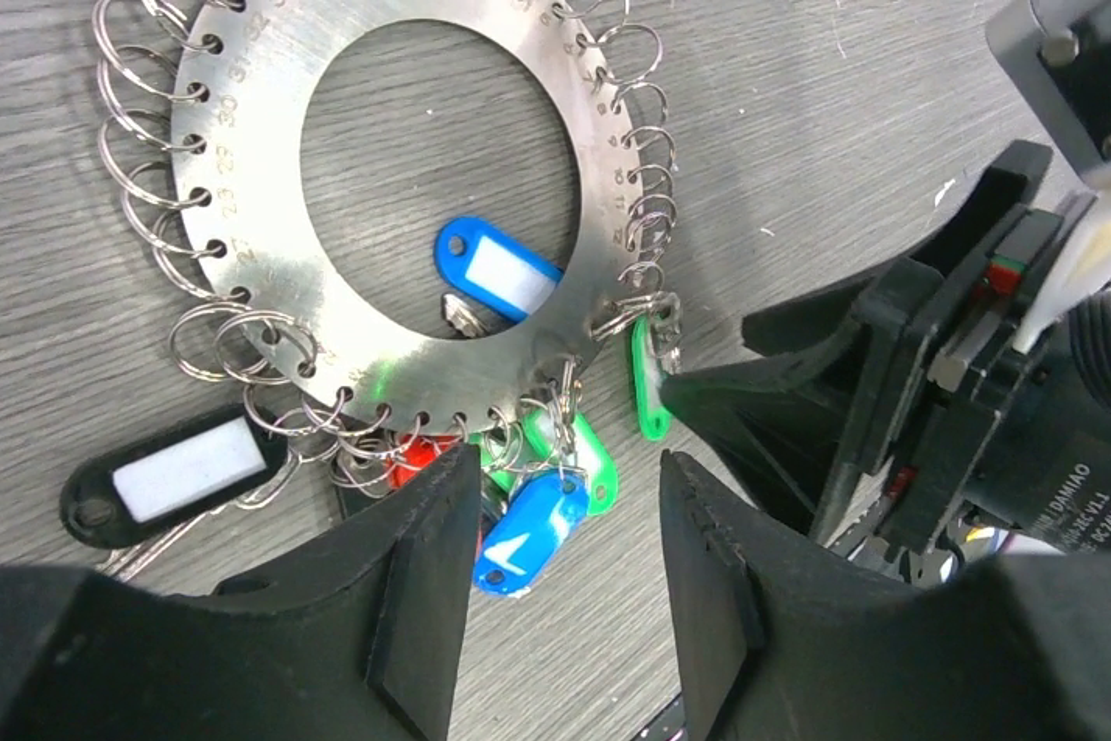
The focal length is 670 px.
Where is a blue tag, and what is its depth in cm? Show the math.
Location: (494, 271)
Edges: (441, 235), (544, 302)
Span in pixels = sqrt((544 - 441)^2 + (302 - 235)^2) = 123 px
True span: about 3.8 cm
Distance = focal length * true span / span in pixels = 670 * 3.8 / 123 = 20.7 cm
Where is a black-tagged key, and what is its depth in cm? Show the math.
Location: (140, 489)
Edges: (155, 435), (189, 519)
Span in pixels = sqrt((189 - 155)^2 + (519 - 435)^2) = 91 px
True span: about 2.1 cm
Distance = focal length * true span / span in pixels = 670 * 2.1 / 91 = 15.5 cm
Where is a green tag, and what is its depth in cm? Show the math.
Location: (654, 416)
Edges: (637, 321), (658, 439)
Span in pixels = sqrt((658 - 637)^2 + (439 - 321)^2) = 120 px
True span: about 4.5 cm
Distance = focal length * true span / span in pixels = 670 * 4.5 / 120 = 25.1 cm
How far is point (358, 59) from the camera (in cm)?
17.1
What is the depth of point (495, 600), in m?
0.223
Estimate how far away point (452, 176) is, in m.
0.191
